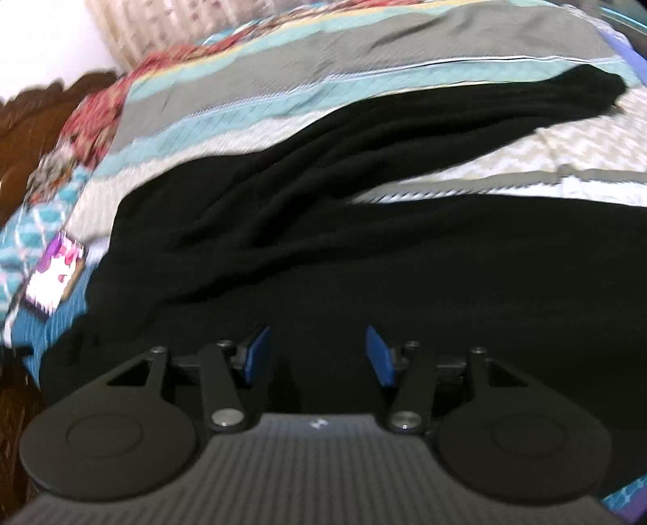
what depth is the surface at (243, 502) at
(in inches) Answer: 1.4 in.
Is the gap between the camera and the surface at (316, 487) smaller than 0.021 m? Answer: No.
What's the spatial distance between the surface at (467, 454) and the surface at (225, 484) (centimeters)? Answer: 4.3 cm.
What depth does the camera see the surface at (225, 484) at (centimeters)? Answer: 3.8 cm.
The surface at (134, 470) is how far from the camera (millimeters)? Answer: 36 mm.
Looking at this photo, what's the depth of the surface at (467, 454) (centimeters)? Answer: 4.3 cm.
